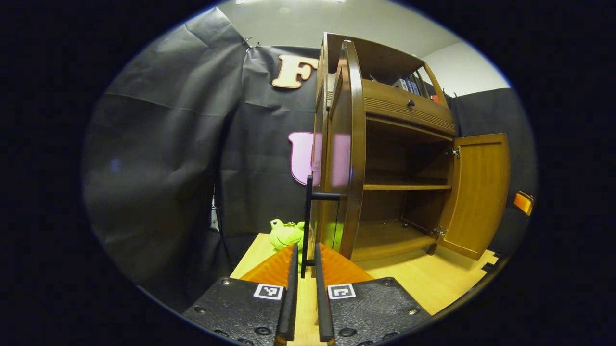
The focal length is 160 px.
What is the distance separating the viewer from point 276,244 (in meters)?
0.44

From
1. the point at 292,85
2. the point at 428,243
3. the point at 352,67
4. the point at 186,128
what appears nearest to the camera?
the point at 352,67

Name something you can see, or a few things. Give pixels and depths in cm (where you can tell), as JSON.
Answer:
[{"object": "green plush toy", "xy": [285, 234], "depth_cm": 44.2}, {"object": "table", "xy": [433, 278]}]

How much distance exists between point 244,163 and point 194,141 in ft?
0.90

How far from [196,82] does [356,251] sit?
2.856 feet

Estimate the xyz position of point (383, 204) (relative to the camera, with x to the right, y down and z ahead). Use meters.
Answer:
(0.415, 0.182, 0.751)

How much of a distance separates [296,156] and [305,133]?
0.14 meters

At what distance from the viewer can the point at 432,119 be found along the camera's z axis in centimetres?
36.0

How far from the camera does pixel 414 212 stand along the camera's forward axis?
0.64 m

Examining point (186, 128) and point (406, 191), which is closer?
point (186, 128)

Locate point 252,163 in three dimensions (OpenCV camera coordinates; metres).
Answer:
(-0.249, -0.065, 0.667)

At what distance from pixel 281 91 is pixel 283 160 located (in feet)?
1.43

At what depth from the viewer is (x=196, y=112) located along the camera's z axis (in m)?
0.35

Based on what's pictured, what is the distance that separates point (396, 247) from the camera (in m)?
0.47

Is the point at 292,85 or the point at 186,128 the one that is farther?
the point at 292,85

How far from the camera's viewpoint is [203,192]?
1.451 ft

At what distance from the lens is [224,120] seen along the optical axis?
1.554 feet

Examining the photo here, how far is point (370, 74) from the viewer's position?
660mm
